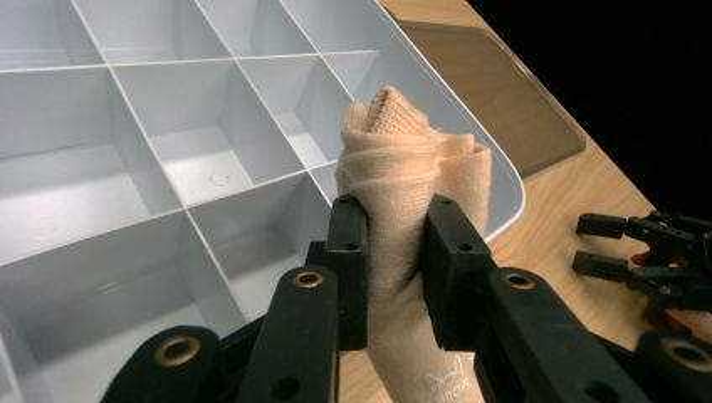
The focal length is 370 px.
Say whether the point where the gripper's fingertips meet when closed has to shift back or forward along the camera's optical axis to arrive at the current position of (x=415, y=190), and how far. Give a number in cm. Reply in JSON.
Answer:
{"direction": "back", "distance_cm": 2.3}

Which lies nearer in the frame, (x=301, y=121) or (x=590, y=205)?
(x=301, y=121)

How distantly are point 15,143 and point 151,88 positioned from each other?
64 millimetres

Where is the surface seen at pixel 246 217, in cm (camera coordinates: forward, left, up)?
(18.6, 5.6, -0.8)

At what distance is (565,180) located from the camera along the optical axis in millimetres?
428

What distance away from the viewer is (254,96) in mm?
197

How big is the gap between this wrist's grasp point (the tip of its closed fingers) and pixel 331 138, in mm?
155

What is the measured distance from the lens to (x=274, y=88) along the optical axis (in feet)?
0.794

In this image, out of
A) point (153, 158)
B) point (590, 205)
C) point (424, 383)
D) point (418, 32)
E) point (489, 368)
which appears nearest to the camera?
point (489, 368)

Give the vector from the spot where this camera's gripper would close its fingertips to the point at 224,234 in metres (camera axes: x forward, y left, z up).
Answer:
(0.073, 0.077, -0.009)

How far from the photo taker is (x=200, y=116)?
223 millimetres

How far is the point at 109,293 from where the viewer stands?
16.4cm

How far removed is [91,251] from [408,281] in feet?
0.375

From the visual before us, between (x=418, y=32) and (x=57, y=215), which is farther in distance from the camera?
(x=418, y=32)

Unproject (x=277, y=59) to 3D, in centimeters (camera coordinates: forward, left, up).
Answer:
(22.1, 4.8, 8.7)

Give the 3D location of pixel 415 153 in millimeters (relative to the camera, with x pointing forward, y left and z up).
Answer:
(90, -15, 12)

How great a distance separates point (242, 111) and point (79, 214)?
9.7cm

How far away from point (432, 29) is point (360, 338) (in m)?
0.487

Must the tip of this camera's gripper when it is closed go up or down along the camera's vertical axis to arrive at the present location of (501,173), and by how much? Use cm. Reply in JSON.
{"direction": "up", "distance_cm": 2.6}

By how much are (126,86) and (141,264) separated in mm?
86

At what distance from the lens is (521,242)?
328mm

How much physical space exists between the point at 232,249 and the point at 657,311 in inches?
16.66

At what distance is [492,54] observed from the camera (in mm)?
535

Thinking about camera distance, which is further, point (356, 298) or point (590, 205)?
point (590, 205)

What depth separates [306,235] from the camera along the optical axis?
0.201 m

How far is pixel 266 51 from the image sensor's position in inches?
11.01

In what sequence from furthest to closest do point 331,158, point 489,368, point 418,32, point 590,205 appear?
1. point 418,32
2. point 590,205
3. point 331,158
4. point 489,368
